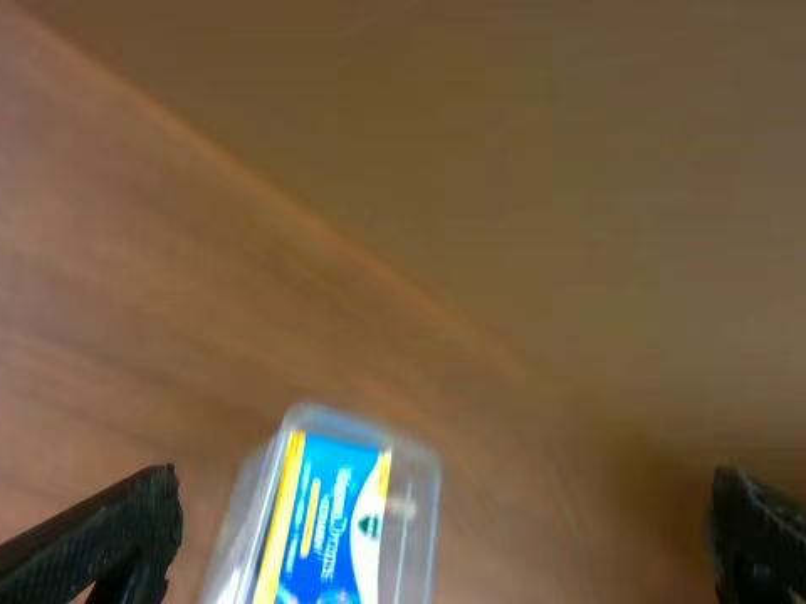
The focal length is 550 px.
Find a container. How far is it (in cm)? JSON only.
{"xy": [328, 539], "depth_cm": 35.9}
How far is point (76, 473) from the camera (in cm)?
35.6
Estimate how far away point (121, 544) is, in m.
0.079
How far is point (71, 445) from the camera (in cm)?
36.0
